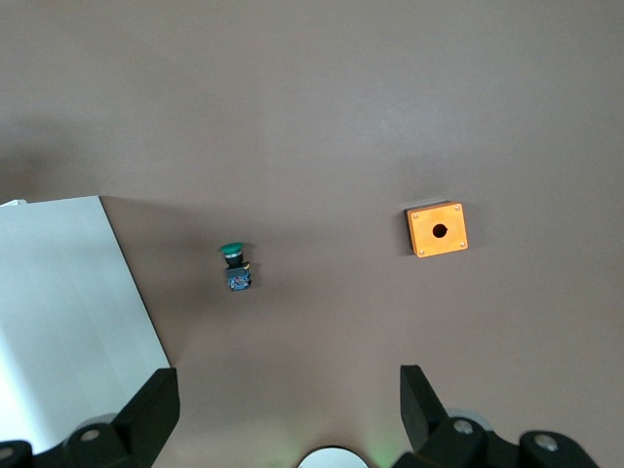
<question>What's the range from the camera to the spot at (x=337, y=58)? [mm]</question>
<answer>roughly 591 millimetres</answer>
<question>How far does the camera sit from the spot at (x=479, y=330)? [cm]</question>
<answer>roughly 66.2 centimetres</answer>
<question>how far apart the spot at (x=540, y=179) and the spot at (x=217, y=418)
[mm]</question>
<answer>roughly 720 millimetres</answer>
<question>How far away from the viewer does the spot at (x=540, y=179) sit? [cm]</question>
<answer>roughly 60.8 centimetres</answer>
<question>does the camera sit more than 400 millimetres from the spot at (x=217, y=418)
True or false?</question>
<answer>true</answer>
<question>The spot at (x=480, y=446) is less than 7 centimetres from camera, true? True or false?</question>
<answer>false</answer>
